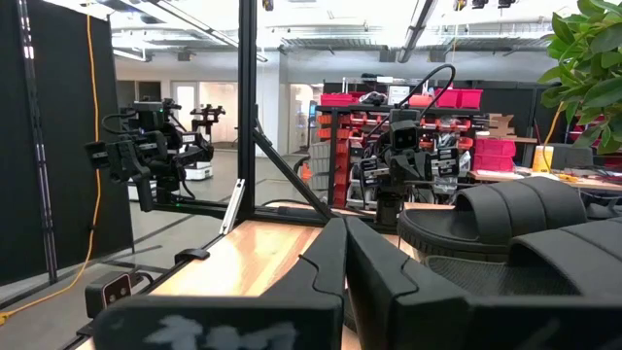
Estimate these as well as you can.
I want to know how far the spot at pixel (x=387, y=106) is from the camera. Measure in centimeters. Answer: 215.2 cm
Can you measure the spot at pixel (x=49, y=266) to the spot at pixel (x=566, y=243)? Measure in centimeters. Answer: 240.9 cm
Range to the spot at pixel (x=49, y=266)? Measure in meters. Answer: 1.822 m
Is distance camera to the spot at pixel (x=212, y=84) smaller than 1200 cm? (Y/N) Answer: Y
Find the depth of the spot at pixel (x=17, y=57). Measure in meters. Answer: 1.653 m
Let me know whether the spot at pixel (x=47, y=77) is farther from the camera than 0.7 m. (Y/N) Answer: Y
